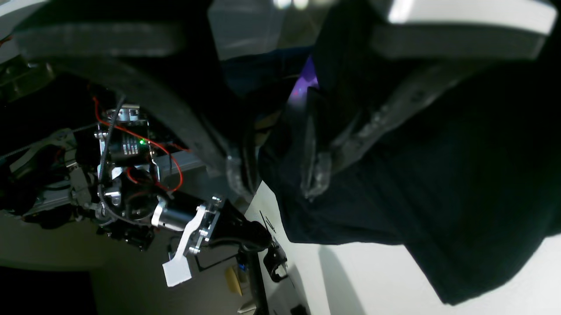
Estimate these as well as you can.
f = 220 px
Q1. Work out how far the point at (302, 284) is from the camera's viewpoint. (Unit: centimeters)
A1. 53.0 cm

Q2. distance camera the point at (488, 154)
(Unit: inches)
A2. 5.0 in

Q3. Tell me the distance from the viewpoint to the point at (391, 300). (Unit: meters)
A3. 0.253 m

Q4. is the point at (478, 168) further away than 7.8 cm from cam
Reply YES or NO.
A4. YES

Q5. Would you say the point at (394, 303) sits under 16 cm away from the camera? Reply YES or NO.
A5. NO

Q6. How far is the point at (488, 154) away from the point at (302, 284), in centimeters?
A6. 50.4 cm

